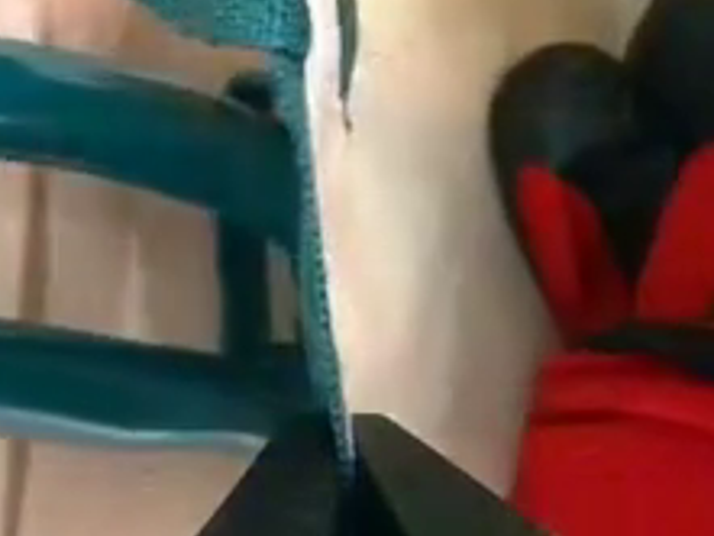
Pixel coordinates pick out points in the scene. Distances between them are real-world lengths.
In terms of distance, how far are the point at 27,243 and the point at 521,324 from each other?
9.2 centimetres

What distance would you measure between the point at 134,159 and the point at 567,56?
0.097 metres

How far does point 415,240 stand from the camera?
18.2 centimetres

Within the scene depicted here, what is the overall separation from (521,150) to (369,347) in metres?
0.045

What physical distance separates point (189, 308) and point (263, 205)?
36 mm

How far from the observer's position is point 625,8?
216 millimetres

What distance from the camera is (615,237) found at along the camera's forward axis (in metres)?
0.186

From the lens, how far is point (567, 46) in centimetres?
19.1

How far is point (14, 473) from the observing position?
5.40 inches

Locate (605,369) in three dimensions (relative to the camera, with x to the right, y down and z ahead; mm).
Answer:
(39, 16, 169)

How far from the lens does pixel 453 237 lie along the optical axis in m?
0.187

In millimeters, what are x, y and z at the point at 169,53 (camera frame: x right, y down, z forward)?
(-28, -32, 155)

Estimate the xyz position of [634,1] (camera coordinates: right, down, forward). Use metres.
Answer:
(0.055, -0.053, 0.215)

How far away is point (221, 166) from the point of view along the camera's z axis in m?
0.120

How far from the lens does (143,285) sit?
15.0 cm

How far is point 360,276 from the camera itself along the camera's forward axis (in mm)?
174

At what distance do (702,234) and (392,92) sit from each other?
0.055 metres
